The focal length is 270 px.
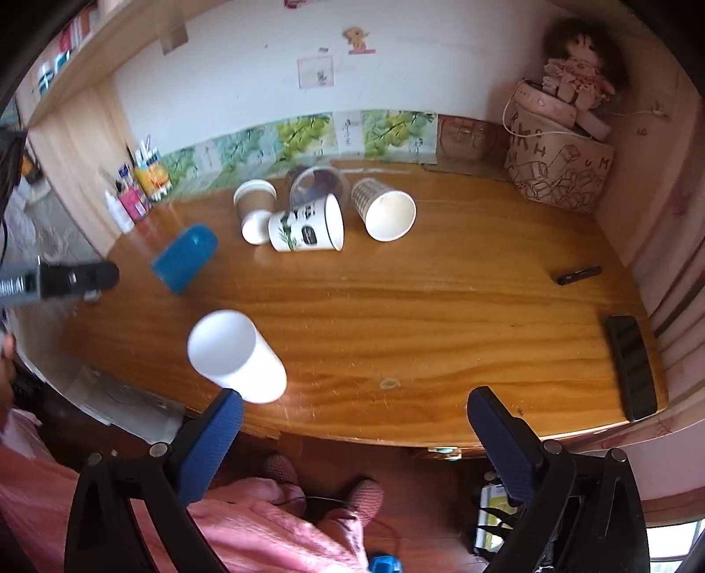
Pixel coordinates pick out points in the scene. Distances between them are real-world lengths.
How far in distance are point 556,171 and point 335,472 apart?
1.019 metres

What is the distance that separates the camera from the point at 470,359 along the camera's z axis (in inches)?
10.06

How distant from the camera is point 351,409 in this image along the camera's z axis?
240mm

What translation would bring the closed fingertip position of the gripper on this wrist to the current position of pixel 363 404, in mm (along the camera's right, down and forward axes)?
(5, 50, 113)

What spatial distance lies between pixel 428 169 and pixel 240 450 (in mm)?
1067

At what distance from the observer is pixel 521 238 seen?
34.5cm

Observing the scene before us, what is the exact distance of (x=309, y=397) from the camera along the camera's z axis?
25.0cm

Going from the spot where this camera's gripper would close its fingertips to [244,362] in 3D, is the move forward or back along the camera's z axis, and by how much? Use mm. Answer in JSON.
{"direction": "forward", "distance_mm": 49}

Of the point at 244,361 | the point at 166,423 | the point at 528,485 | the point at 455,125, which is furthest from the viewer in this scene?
the point at 166,423

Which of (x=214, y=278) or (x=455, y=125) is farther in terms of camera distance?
(x=455, y=125)

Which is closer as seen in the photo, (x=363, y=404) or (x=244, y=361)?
(x=244, y=361)

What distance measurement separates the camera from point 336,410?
241 millimetres

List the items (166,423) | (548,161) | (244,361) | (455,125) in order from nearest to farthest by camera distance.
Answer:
(244,361) → (548,161) → (455,125) → (166,423)

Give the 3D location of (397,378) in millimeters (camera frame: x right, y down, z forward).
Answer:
(39, 64, 253)

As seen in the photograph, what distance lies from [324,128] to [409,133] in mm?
178

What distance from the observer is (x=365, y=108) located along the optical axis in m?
0.430

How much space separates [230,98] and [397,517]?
125.7 cm

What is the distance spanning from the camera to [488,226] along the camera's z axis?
1.191ft

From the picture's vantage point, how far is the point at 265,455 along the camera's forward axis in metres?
0.854

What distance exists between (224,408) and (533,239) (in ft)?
1.433

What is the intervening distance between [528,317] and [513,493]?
10.39 inches

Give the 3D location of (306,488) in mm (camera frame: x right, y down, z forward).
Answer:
(-171, 609, 784)

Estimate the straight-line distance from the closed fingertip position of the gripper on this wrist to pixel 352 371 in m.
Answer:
0.134

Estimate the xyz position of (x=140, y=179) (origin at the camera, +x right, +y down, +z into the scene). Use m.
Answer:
(-0.553, -0.338, 0.467)

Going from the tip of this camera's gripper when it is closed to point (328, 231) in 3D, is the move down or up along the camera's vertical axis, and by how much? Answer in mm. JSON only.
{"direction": "up", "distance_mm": 130}

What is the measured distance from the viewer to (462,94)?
368 millimetres

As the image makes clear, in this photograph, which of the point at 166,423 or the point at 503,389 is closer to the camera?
the point at 503,389
